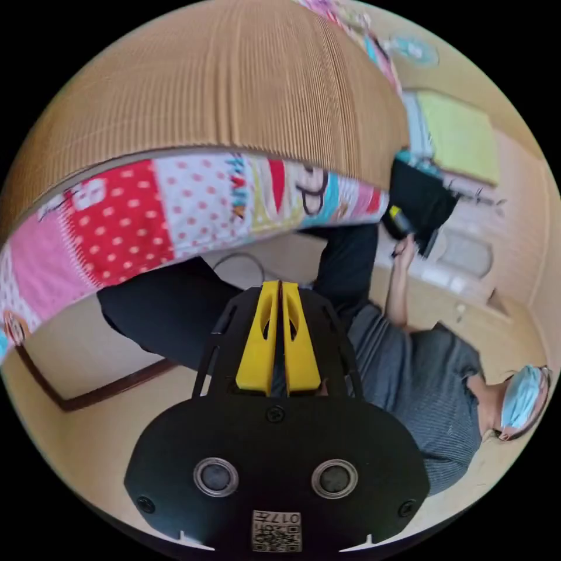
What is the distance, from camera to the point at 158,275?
0.637 ft

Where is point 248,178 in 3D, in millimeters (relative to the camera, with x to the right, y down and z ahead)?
(-48, -152, 201)

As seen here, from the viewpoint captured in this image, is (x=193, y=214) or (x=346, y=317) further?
(x=346, y=317)

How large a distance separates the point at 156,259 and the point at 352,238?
1.862 ft

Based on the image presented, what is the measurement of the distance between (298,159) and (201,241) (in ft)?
0.731

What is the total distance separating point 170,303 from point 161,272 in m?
0.049

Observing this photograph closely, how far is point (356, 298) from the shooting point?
53.3 centimetres

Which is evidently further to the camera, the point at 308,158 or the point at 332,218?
the point at 332,218

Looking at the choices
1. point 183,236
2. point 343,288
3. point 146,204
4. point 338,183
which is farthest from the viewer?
point 343,288

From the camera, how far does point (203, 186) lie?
169 millimetres

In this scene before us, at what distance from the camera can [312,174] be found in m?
0.270

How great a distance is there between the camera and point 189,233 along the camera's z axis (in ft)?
0.620

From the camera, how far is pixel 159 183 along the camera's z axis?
13.1 centimetres

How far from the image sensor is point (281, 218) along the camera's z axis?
0.913 ft

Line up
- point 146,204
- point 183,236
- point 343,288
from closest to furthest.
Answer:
1. point 146,204
2. point 183,236
3. point 343,288

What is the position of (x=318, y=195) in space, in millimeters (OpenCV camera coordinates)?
(72, -183, 299)

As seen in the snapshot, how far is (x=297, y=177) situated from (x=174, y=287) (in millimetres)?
270

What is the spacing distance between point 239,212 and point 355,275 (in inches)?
17.80

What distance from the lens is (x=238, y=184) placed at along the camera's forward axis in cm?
19.6

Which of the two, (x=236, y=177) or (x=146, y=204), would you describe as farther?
(x=236, y=177)

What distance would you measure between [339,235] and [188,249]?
50.6 cm

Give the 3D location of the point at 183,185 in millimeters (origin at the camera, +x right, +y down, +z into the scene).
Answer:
(-117, -119, 152)

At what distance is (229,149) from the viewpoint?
0.562 ft
